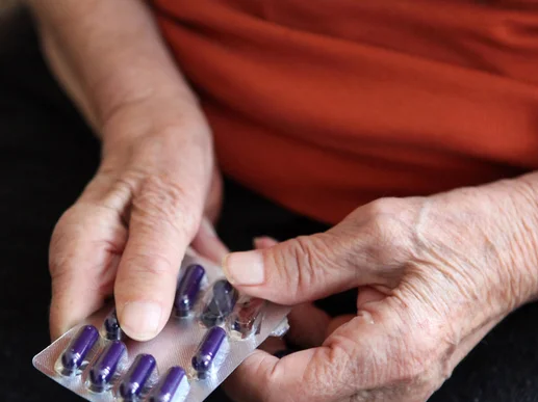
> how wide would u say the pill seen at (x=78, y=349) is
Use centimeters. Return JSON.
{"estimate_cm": 0.7}
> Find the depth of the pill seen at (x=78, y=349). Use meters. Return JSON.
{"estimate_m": 0.373}
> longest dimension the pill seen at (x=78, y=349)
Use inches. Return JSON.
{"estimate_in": 0.8}
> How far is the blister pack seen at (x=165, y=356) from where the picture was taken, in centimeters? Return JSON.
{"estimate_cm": 38.0}
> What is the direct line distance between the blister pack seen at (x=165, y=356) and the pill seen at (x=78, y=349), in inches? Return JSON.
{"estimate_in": 1.2}
